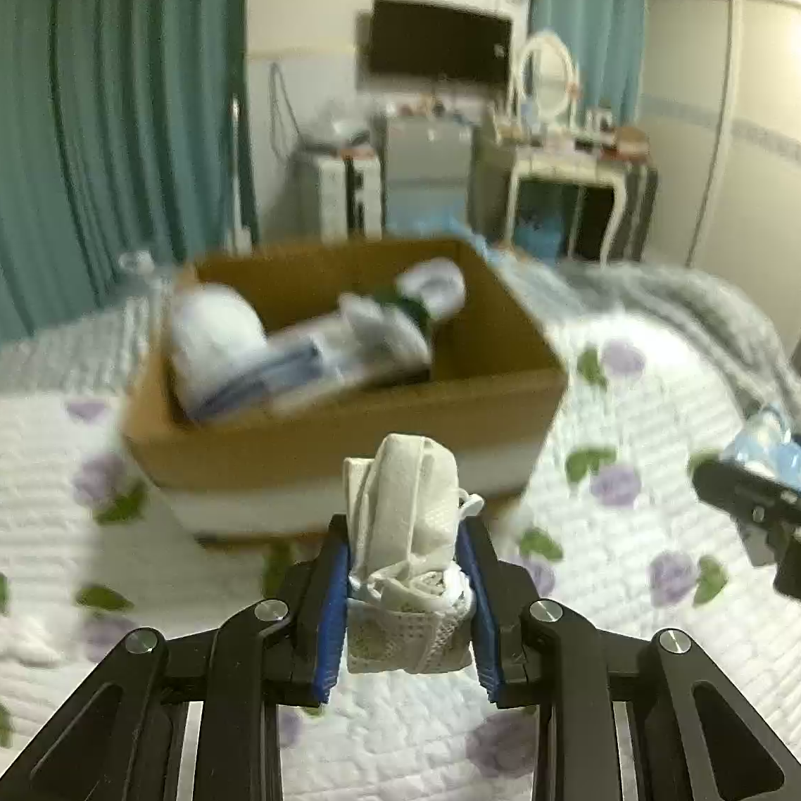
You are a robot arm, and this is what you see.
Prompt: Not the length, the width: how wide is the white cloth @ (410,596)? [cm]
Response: 2.4 centimeters

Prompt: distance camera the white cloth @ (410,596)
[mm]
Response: 90 millimeters

